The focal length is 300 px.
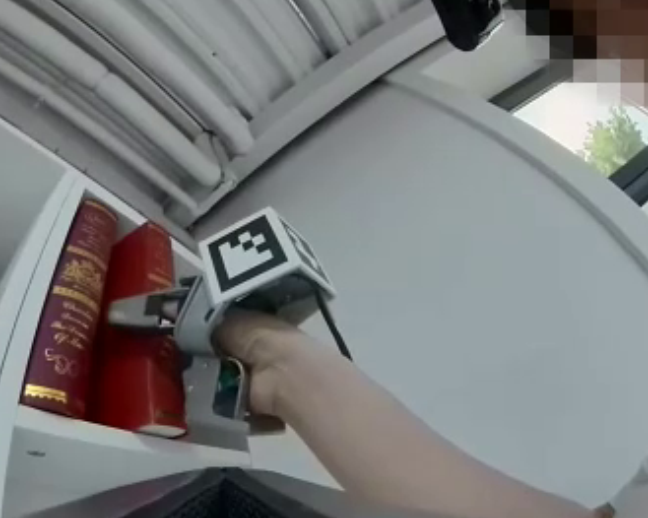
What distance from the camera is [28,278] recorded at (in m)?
0.16

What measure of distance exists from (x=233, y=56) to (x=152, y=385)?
1.38 meters

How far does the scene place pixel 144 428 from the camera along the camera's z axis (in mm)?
169

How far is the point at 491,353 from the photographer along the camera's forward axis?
59.9 cm

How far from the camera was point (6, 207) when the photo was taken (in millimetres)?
254

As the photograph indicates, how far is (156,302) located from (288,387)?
0.409 feet

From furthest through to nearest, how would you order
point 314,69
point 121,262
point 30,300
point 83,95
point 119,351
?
1. point 314,69
2. point 83,95
3. point 121,262
4. point 119,351
5. point 30,300

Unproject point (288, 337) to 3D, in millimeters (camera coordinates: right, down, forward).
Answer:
(-24, 56, 210)

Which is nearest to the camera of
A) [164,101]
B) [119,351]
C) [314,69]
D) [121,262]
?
[119,351]

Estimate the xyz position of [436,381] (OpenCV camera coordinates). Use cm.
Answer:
(24.5, 24.2, 60.7)

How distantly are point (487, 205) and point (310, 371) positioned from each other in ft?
2.51

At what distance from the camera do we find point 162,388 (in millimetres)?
194

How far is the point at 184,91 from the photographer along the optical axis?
797 mm

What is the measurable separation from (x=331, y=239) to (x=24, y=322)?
843mm

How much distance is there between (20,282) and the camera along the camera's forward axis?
0.489ft

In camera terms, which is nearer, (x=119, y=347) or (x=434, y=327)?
(x=119, y=347)

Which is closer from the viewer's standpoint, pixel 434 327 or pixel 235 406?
pixel 235 406

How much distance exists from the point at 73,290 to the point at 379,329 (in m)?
0.65

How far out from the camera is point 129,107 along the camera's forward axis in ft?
2.41

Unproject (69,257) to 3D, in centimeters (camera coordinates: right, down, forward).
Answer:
(-22.9, -1.2, 21.0)

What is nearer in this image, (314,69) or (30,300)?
(30,300)

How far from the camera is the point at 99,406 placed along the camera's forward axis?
171 mm

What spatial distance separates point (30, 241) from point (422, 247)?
2.623 ft
